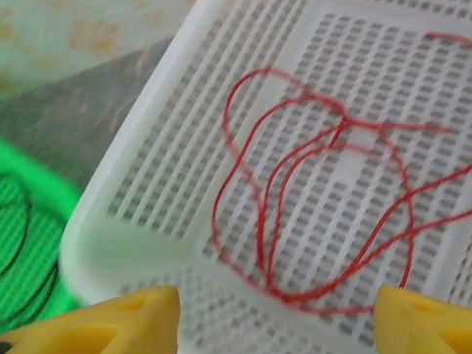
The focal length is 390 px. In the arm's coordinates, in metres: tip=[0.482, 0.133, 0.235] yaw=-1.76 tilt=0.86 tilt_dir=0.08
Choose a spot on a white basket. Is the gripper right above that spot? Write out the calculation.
White basket: at (335, 6)
Spot straight below the gripper: (363, 306)
Offset right in the picture ≈ -0.005 m
Offset up in the picture ≈ 0.269 m
Picture right, in the arm's axes = (cos(yaw), sin(yaw)) = (cos(-1.76), sin(-1.76)) = (-0.188, -0.982)
Picture up, in the arm's axes = (-sin(yaw), cos(yaw)) = (0.982, -0.188)
Move = offset right × picture right + offset up × picture up = -0.005 × (-0.188, -0.982) + 0.269 × (0.982, -0.188) = (0.265, -0.046) m
New position = tip + move = (0.482, 0.133) + (0.265, -0.046) = (0.747, 0.087) m
Length of the move = √(0.265² + (-0.046)²) = 0.269 m
Lined up (within 0.02 m)? 0.269 ≥ 0.02, so no
